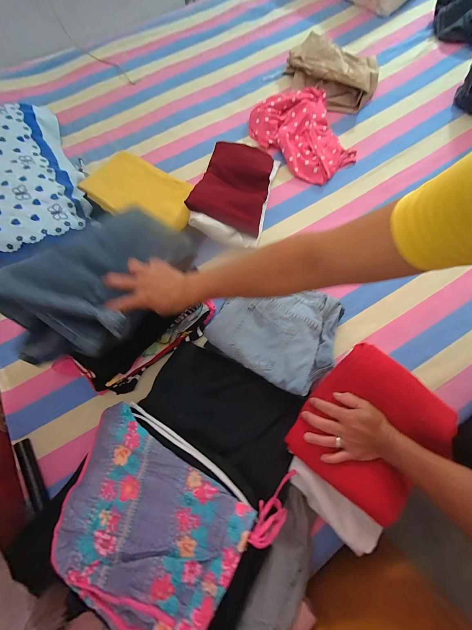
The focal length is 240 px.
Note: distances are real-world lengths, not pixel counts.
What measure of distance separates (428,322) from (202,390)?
543mm

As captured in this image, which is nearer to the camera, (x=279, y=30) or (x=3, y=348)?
(x=3, y=348)

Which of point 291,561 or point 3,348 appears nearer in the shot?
point 291,561

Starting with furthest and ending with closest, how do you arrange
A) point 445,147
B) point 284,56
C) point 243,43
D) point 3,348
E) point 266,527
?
1. point 243,43
2. point 284,56
3. point 445,147
4. point 3,348
5. point 266,527

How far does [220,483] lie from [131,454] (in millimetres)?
158

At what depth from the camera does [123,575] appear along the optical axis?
0.340 m

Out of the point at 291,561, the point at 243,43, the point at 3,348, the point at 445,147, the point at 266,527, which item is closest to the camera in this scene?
the point at 266,527

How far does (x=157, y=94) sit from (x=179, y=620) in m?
1.255

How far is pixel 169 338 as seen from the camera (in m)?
0.532

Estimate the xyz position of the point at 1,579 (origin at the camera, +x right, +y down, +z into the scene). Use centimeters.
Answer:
(-33.7, 38.0, 35.1)

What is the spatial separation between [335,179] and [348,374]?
21.97 inches

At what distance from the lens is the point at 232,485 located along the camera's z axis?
0.386 m

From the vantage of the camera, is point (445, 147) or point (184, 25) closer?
point (445, 147)

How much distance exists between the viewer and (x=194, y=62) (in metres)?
0.897

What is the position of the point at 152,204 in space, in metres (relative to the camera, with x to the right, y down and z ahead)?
(-0.216, -0.288, 0.634)

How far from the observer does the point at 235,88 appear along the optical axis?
2.730 feet

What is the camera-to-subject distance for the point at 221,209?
621mm

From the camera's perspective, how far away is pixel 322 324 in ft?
1.699

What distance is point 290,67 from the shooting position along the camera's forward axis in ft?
2.629

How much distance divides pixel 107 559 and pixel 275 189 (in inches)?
33.87

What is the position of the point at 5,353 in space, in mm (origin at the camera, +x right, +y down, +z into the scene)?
(-513, 85, 541)

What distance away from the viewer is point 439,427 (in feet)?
1.316

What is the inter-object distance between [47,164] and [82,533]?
2.708 feet
